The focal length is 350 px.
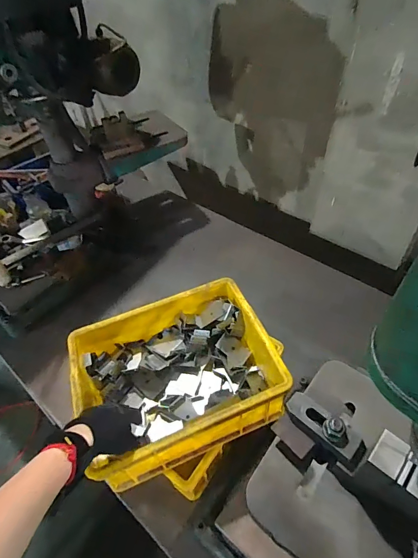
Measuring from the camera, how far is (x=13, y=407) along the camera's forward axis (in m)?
1.416

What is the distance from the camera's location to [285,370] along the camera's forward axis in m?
0.574

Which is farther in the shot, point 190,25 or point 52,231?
point 190,25

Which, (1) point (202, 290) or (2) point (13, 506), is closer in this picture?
(2) point (13, 506)

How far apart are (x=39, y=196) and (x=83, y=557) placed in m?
1.235

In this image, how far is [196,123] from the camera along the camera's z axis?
152.7 centimetres

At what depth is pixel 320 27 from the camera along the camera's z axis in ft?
3.248

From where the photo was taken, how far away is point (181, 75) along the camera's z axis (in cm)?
143.4

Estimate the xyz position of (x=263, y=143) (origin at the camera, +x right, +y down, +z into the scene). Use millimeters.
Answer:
(214, -531, 1352)

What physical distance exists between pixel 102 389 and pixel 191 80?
127.5cm

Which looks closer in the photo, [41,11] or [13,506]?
[13,506]

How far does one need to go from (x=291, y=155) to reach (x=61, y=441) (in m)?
1.203

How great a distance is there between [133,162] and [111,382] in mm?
686

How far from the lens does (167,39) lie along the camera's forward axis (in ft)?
4.481

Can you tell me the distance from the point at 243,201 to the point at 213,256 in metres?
0.675

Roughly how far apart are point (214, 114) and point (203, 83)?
125 mm

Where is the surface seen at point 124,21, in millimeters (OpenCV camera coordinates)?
(-342, -1049, 1390)

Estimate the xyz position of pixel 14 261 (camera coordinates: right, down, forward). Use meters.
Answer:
(-0.562, -0.050, 1.008)

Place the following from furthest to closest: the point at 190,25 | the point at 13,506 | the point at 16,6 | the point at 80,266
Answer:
the point at 190,25 → the point at 80,266 → the point at 16,6 → the point at 13,506

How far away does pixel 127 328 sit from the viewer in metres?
0.694

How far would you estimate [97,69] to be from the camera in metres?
0.886

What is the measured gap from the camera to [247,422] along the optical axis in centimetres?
62.5

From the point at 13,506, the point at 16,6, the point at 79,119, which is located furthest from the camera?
the point at 79,119
